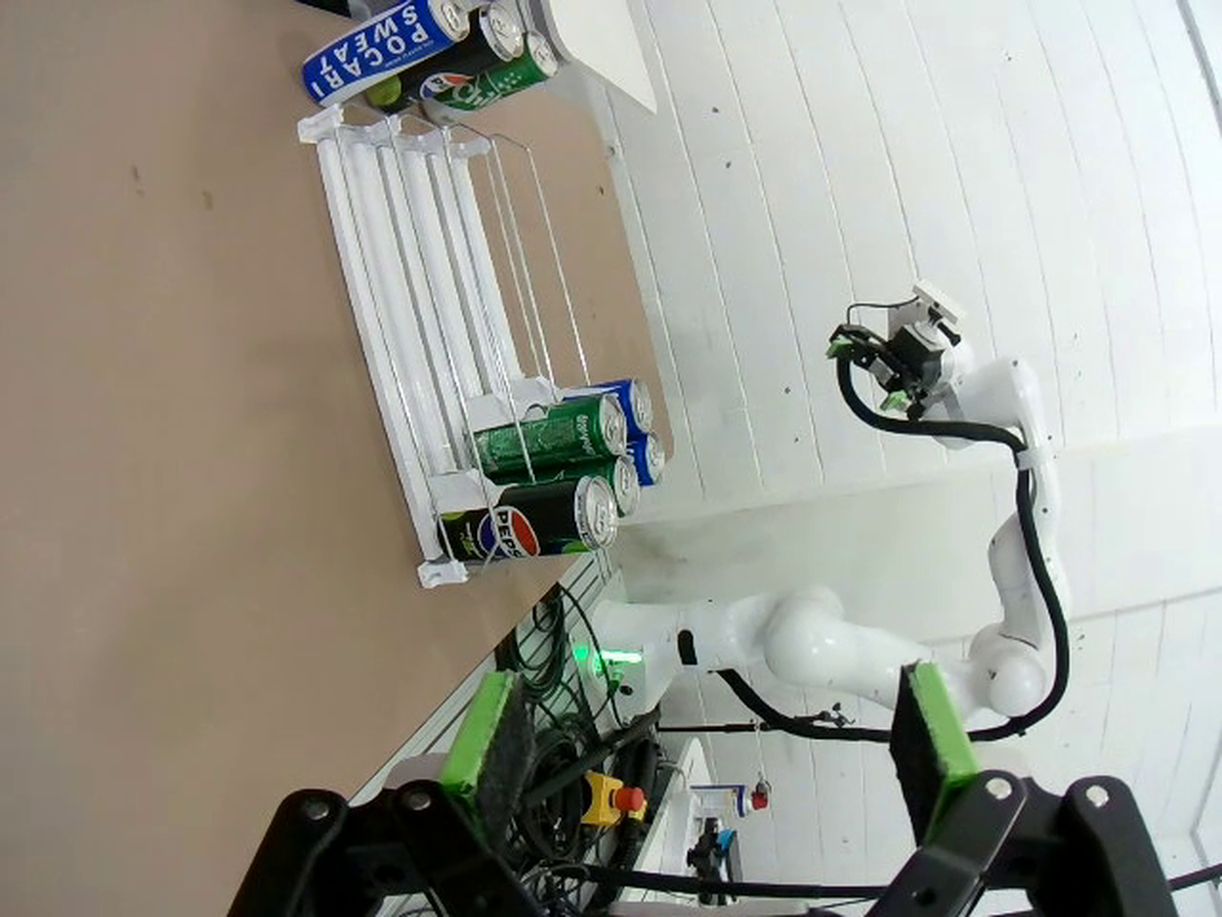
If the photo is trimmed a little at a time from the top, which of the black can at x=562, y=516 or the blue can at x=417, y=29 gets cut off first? the blue can
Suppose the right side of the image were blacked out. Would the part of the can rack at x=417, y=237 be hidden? no
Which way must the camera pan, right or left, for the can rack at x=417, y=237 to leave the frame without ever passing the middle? right
